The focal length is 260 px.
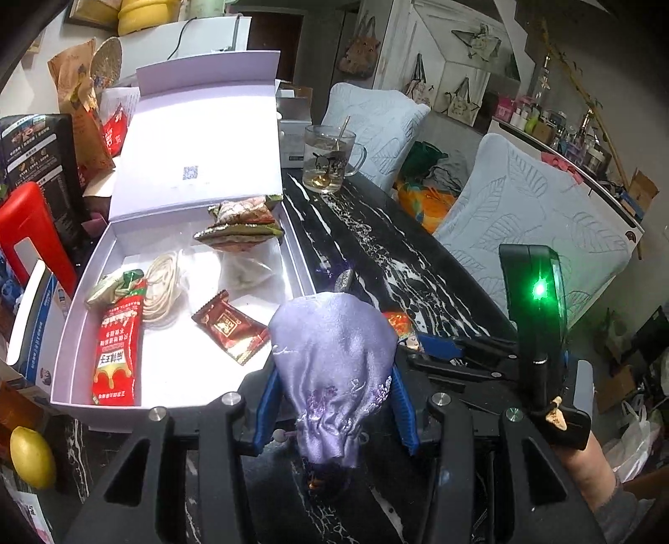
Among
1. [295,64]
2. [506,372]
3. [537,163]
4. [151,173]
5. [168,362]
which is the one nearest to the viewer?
[506,372]

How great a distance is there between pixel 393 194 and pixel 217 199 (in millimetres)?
1623

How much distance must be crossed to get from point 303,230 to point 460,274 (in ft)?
0.763

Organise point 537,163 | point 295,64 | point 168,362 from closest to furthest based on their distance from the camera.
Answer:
point 168,362
point 537,163
point 295,64

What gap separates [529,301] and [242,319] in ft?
0.688

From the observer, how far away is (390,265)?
322 millimetres

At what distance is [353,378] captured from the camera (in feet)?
0.299

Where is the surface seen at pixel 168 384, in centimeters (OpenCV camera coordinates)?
(-13.5, 8.3, 16.7)

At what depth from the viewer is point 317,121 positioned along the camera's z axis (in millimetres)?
2762

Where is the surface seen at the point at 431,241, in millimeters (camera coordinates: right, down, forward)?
(157, -66, 384)

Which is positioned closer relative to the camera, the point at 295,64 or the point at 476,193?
the point at 476,193

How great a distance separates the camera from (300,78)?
2.711 meters

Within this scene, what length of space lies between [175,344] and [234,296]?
0.249 feet

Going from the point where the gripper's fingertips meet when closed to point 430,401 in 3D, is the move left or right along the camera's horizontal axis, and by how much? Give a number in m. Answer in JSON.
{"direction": "right", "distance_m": 0.033}

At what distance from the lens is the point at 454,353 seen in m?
0.193

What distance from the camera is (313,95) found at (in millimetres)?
2649

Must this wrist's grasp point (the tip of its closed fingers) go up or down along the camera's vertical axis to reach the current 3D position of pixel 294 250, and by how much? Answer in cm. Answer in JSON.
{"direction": "up", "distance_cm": 6.5}

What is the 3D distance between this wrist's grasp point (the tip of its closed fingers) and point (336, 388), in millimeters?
42

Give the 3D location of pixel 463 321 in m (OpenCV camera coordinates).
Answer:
(0.155, 0.045, 0.275)

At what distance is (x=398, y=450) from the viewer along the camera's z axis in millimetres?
167

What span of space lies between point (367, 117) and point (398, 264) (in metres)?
0.583

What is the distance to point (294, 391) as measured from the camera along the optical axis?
0.293ft

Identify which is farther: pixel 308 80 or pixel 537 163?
pixel 308 80

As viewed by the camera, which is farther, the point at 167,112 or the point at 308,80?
the point at 308,80

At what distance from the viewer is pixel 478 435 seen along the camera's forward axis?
0.061m

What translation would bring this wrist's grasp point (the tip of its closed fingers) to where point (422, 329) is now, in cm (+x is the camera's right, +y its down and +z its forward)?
(9.5, 1.4, 12.6)

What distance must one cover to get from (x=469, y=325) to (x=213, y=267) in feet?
0.991
